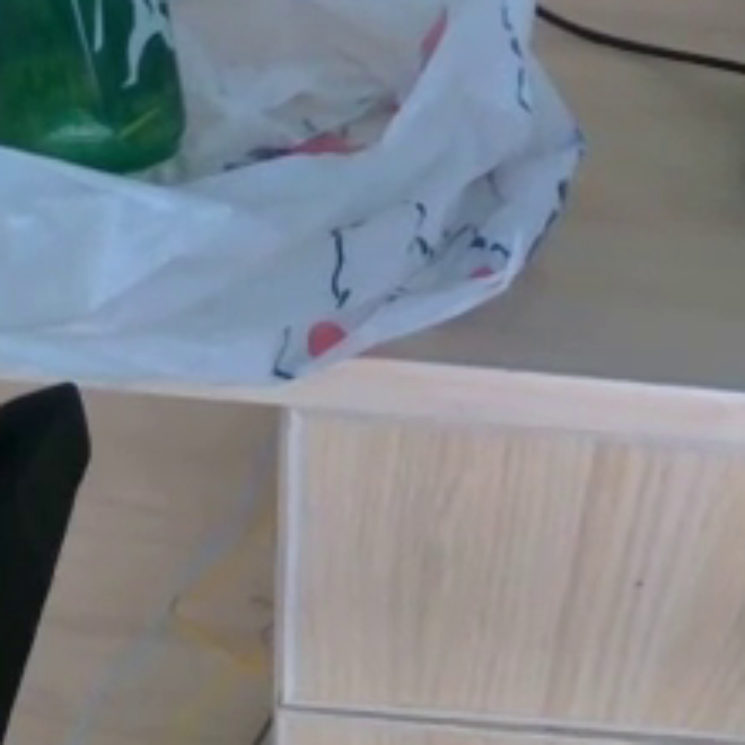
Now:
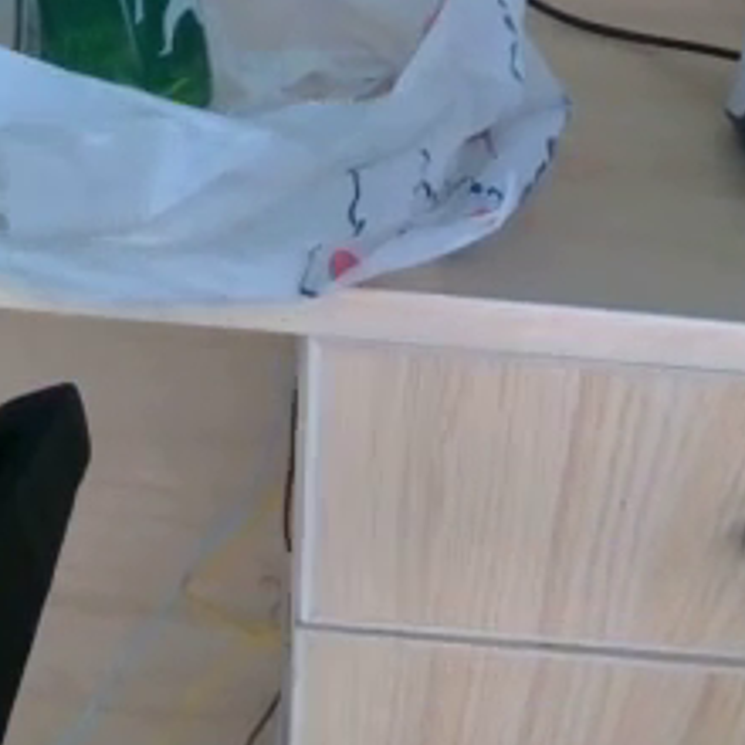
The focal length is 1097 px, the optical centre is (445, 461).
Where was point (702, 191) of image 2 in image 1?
[728, 234]
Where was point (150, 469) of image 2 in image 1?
[138, 489]
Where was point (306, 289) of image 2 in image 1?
[281, 371]
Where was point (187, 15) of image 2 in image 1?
[155, 39]
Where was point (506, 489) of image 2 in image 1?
[509, 567]
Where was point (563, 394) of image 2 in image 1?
[574, 469]
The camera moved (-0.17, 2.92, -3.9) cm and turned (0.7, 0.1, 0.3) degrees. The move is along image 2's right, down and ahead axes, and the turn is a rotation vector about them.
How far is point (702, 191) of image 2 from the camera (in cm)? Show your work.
Same point in image 1: (728, 234)
Lens distortion: small
Corrected for the turn = (728, 234) rotated by (-0.7, -0.1, -0.3) degrees = (724, 247)
Shift in y = 247 − 191 = 56 px
Pixels from centre = 247 − 461 = -214 px
Depth = (focal length × move down − pixels from centre × move ahead) / shift = (1097 × 2.92 − (-214) × (-3.9)) / 56 = (3203.24 − 834.6) / 56 = 2368.64 / 56 = 42.3 cm
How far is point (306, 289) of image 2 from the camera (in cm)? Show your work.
Same point in image 1: (281, 371)
Lens distortion: small
Corrected for the turn = (281, 371) rotated by (-0.7, -0.1, -0.3) degrees = (279, 385)
Shift in y = 385 − 289 = 96 px
Pixels from centre = 385 − 461 = -76 px
Depth = (focal length × move down − pixels from centre × move ahead) / shift = (1097 × 2.92 − (-76) × (-3.9)) / 96 = (3203.24 − 296.4) / 96 = 2906.84 / 96 = 30.3 cm
